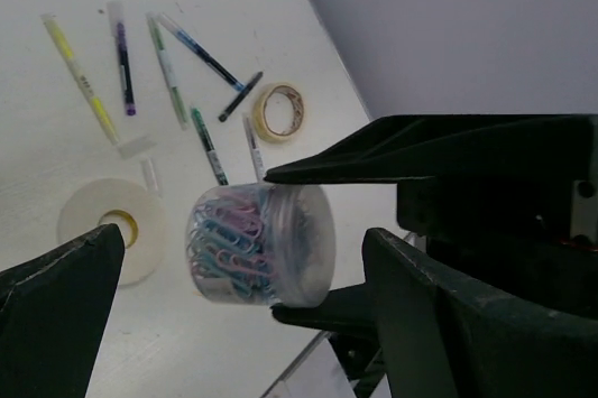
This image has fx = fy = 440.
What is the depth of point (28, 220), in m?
0.406
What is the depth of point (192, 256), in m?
0.204
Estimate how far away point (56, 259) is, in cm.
10.9
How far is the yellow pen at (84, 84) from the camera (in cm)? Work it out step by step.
Physical span ~ 15.5 cm
Edges: (45, 14), (117, 143)
Span in the image = sqrt((117 - 45)**2 + (143 - 14)**2) = 148 px
Distance = focal length * physical span / span in the image = 440 * 15.5 / 148 = 46.1 cm
